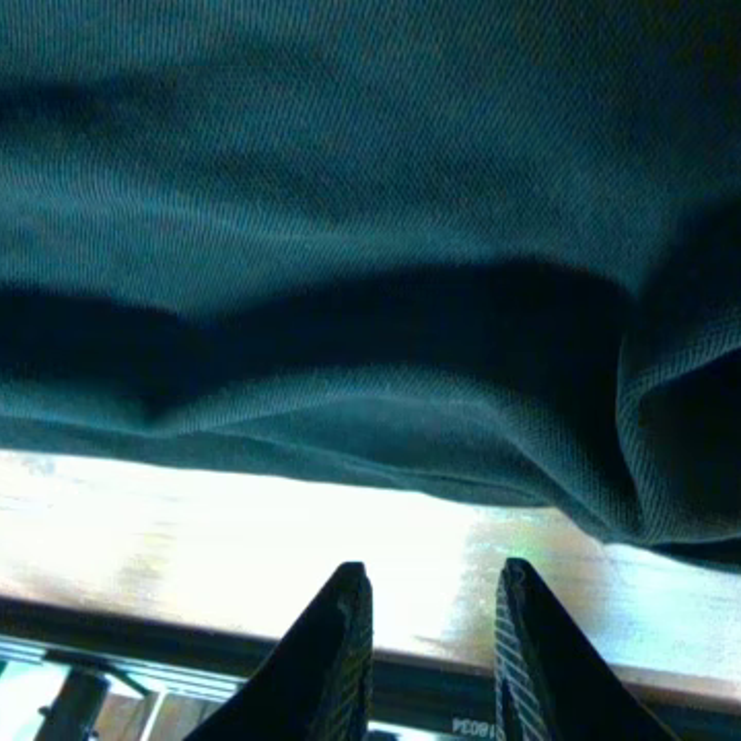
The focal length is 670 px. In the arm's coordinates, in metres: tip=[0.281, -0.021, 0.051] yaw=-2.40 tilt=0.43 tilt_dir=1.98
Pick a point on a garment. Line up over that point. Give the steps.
Garment: pixel (443, 248)
Spot straight below the gripper: (468, 390)
Offset right in the image ≈ -0.008 m
Offset up in the image ≈ 0.016 m
Image right, in the arm's axes = (cos(yaw), sin(yaw)) = (cos(-2.40), sin(-2.40)) = (-0.737, -0.675)
Image up, in the arm's axes = (-sin(yaw), cos(yaw)) = (0.675, -0.737)
Move = offset right × image right + offset up × image up = -0.008 × (-0.737, -0.675) + 0.016 × (0.675, -0.737) = (0.017, -0.006) m
New position = tip + move = (0.281, -0.021) + (0.017, -0.006) = (0.298, -0.027) m
Length of the move = √(0.017² + (-0.006)²) = 0.018 m
Lined up before moving (within 0.02 m)? 0.018 < 0.02, so yes
